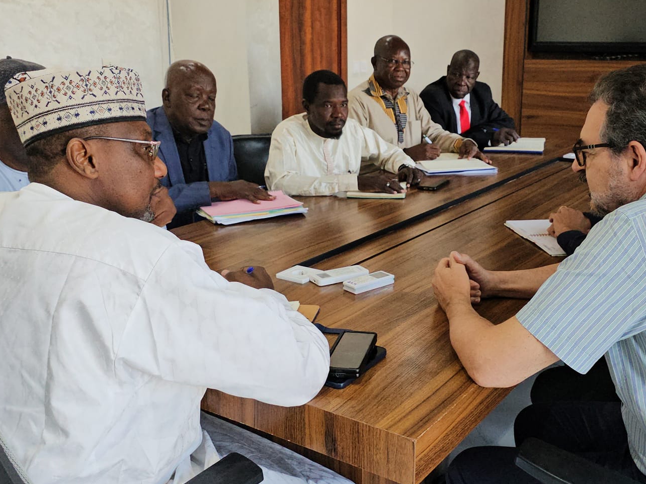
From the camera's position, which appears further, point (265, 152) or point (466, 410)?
point (265, 152)

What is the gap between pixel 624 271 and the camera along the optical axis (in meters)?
1.11

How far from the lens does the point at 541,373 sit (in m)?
2.11

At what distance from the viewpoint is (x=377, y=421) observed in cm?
111

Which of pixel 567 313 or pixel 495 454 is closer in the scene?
pixel 567 313

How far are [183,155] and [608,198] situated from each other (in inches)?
81.7

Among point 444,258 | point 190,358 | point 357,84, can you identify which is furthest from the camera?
point 357,84

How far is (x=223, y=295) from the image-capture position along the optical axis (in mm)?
1042

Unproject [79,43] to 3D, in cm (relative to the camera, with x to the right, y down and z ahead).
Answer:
(-116, -95, 360)

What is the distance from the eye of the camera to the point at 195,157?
10.3ft

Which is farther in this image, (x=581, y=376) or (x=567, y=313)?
(x=581, y=376)

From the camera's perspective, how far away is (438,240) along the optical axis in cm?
219

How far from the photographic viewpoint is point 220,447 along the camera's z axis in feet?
4.54

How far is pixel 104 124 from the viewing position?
1.23 m

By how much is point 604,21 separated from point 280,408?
14.8ft

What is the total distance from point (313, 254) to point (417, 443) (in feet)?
3.34

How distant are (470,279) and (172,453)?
32.5 inches

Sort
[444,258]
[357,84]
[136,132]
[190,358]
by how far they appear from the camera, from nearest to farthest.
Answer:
[190,358], [136,132], [444,258], [357,84]

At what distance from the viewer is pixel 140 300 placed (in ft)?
3.32

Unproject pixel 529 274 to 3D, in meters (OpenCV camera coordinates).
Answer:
(0.49, 0.08, 1.70)

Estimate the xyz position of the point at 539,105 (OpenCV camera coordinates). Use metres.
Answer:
(1.56, -0.99, 5.20)

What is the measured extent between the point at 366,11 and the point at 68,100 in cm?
461

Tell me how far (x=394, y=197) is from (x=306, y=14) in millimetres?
1791
